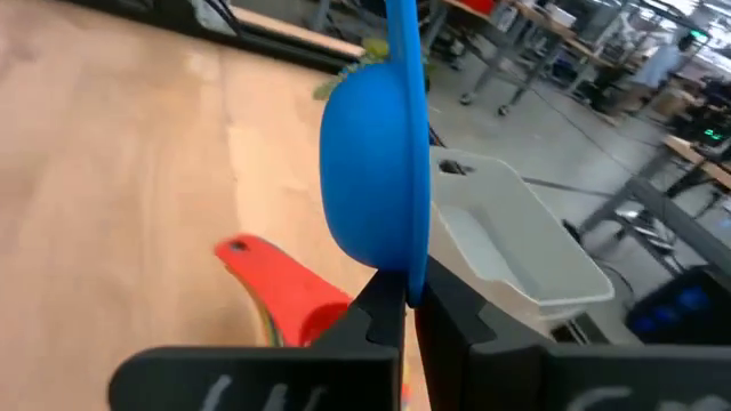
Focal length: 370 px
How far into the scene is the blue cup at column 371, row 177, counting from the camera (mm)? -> It's roughly 75 mm from the lens.
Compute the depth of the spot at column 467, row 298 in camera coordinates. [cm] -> Maybe 8 cm.
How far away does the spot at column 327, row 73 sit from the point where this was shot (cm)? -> Roughly 62 cm from the viewpoint.
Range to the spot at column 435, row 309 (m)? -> The depth is 0.07 m.
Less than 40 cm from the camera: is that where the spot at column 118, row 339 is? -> yep
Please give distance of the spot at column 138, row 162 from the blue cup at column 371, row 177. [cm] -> 31 cm
